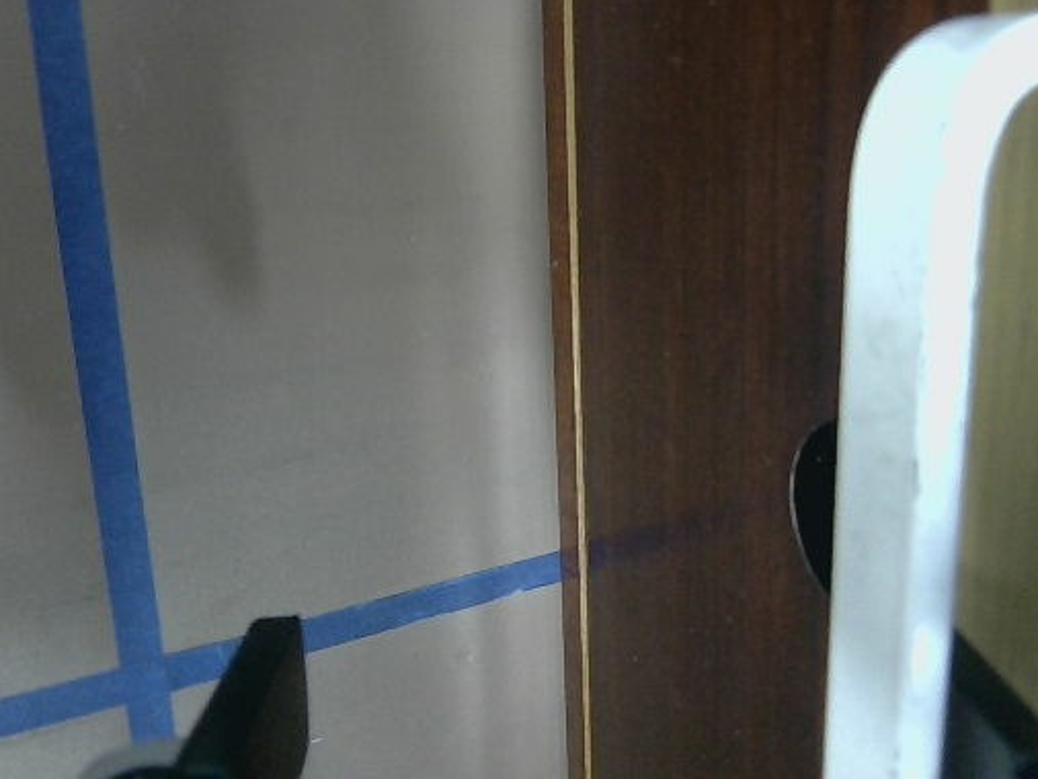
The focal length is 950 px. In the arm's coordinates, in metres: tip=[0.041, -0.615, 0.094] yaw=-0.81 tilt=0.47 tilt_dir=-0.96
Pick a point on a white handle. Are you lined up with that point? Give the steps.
White handle: pixel (944, 101)
Going straight down, the gripper lands at: (392, 452)
Error right in the image ≈ 0.009 m
Error up in the image ≈ 0.087 m
Image right, in the arm's axes = (cos(yaw), sin(yaw)) = (cos(-0.81), sin(-0.81)) = (0.689, -0.724)
Image up, in the arm's axes = (-sin(yaw), cos(yaw)) = (0.724, 0.689)
Move = error right × image right + error up × image up = 0.009 × (0.689, -0.724) + 0.087 × (0.724, 0.689) = (0.069, 0.053) m
Goal = tip + move = (0.041, -0.615) + (0.069, 0.053) = (0.110, -0.562) m
Distance to move = √(0.069² + 0.053²) = 0.087 m
Lined up (within 0.02 m)? 0.087 ≥ 0.02, so no
